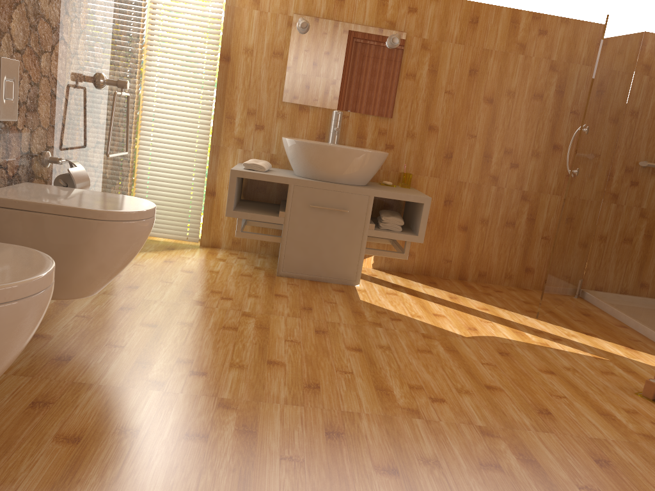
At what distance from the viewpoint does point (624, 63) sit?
331cm

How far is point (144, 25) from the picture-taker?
11.0 ft

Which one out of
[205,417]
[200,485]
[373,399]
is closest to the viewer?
[200,485]

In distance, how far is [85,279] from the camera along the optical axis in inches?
73.7

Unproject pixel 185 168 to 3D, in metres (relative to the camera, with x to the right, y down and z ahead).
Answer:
(-0.90, -0.49, 3.59)

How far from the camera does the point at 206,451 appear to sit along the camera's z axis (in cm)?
149

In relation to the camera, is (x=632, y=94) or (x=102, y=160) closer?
(x=102, y=160)

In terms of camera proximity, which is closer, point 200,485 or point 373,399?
point 200,485

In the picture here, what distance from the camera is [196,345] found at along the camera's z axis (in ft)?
7.02

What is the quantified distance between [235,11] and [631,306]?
10.4 feet

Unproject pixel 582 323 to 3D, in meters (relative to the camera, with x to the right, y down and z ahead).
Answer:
(1.45, 0.45, 3.23)

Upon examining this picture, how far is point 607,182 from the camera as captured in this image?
3.76 metres

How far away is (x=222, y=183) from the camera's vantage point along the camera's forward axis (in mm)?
3616

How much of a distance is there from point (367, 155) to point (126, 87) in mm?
1286

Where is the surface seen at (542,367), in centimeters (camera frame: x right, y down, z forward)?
(93, 53, 246)

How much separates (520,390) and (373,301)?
1.04 metres

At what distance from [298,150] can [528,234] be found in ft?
5.59

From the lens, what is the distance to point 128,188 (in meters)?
3.49

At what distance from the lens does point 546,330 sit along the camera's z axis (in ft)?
9.85

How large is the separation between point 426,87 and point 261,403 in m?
2.47

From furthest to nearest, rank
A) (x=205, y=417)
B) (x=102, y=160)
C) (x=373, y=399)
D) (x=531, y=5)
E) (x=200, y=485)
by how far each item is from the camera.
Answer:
(x=531, y=5), (x=102, y=160), (x=373, y=399), (x=205, y=417), (x=200, y=485)

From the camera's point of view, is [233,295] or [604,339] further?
[604,339]

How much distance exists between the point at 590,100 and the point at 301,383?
208cm
